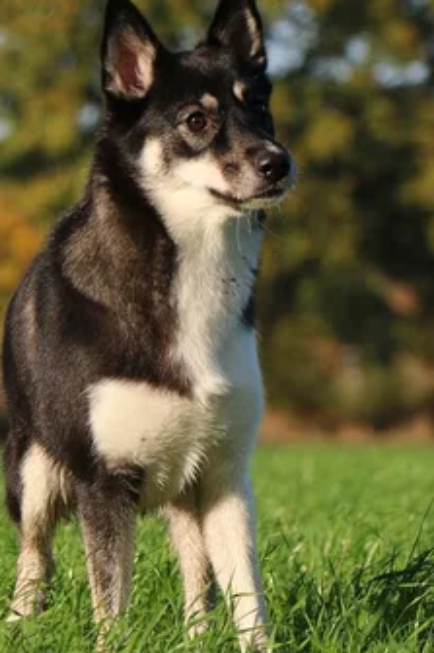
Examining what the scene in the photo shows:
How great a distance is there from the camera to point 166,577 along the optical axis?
19.9ft

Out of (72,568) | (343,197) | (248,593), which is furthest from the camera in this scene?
(343,197)

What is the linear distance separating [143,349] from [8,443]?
1212mm

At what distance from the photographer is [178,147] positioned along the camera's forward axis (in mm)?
5510

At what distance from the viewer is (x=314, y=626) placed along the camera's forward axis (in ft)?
17.2

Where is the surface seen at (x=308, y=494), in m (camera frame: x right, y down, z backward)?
(0.64, 1.17, -10.78)

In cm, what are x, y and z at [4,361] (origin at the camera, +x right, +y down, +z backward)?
(-86, 14, -631)

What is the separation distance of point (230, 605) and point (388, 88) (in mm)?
27021

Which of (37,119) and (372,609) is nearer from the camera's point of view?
(372,609)

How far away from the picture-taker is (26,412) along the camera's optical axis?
592 centimetres

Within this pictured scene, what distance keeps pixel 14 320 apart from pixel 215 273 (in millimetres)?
1053

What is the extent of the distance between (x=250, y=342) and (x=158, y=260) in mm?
433

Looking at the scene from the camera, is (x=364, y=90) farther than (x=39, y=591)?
Yes

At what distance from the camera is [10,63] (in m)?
31.7

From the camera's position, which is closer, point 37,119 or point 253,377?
point 253,377

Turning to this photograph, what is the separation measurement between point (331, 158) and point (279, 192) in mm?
25542

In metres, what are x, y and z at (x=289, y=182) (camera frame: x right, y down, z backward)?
(0.25, -0.50, -5.38)

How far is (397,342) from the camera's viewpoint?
3150 centimetres

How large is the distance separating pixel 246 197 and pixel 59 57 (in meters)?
26.3

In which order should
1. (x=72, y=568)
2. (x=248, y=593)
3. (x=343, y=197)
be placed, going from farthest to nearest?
1. (x=343, y=197)
2. (x=72, y=568)
3. (x=248, y=593)

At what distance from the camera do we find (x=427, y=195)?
1172 inches

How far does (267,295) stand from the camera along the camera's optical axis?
3112cm

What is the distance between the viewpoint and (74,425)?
5393 millimetres
